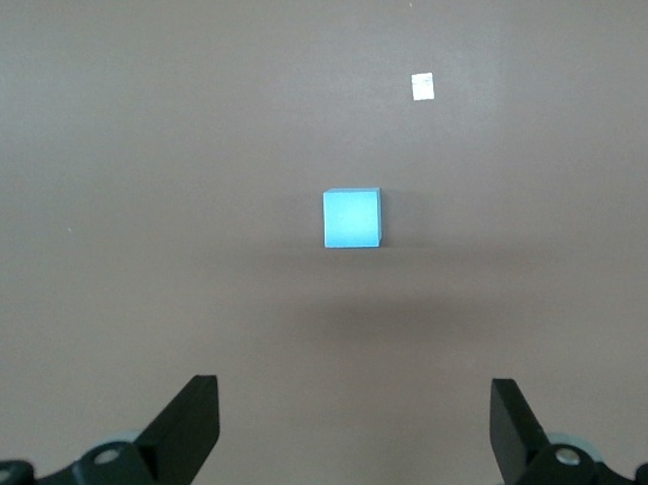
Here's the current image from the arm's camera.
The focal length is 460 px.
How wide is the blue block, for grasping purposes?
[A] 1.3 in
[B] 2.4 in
B
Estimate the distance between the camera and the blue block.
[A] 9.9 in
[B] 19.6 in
B
